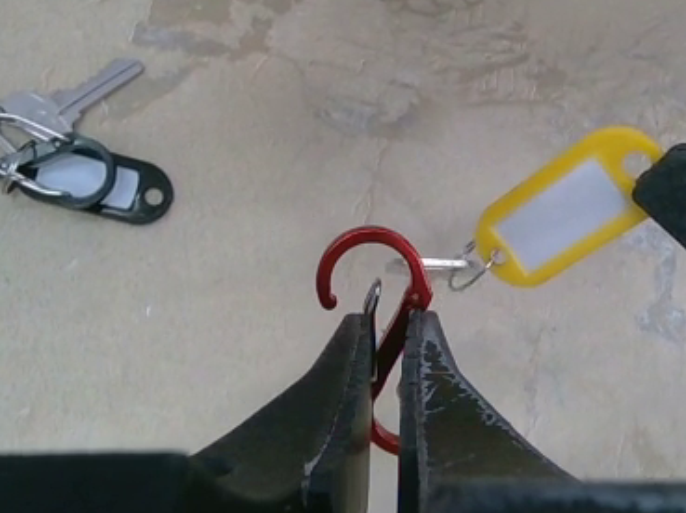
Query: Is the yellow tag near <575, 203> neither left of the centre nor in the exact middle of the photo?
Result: Yes.
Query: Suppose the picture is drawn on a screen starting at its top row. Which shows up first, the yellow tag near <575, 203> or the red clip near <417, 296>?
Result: The yellow tag.
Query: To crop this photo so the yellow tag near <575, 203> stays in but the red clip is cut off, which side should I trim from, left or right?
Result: Left.
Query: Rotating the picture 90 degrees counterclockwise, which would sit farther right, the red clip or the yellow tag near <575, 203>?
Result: The red clip.
